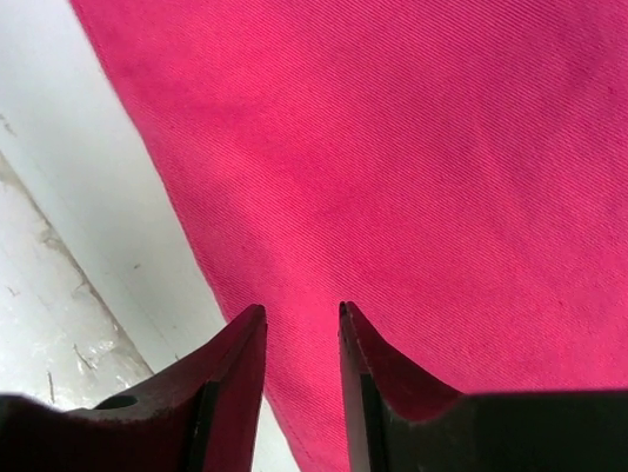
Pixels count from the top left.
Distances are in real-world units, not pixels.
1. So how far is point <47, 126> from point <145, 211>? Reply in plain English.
The actual distance between point <47, 126> and point <145, 211> is close to 7 cm.
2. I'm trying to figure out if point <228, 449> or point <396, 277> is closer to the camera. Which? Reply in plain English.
Of point <396, 277> and point <228, 449>, the one nearer the lens is point <228, 449>.
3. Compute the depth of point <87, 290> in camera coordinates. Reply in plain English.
From the lens, point <87, 290> is about 25 cm away.
